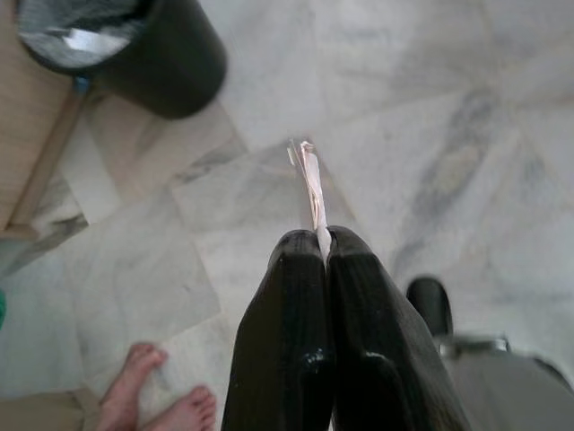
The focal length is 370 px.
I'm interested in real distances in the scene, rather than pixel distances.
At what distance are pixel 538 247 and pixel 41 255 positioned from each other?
1.09 meters

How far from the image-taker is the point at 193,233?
31.56 inches

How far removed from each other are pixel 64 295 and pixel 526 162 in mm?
1041

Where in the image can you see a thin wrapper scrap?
(310,185)

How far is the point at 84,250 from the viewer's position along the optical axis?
0.89 m

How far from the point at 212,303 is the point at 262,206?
0.744ft

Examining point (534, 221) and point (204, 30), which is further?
point (204, 30)

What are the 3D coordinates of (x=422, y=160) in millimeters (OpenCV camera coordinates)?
(244, -104, 671)

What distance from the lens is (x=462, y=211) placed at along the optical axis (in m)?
0.64

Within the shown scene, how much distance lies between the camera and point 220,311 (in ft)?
2.48

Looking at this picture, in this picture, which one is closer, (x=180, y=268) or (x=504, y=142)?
(x=504, y=142)

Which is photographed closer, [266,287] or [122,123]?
[266,287]

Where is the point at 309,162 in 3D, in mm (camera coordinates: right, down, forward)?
(7, -18, 123)

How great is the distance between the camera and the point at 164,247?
82.0 cm

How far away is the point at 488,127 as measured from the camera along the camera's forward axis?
2.150 ft

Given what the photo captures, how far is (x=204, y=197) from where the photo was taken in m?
0.81

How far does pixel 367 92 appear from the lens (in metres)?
0.72

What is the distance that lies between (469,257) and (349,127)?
32.5cm
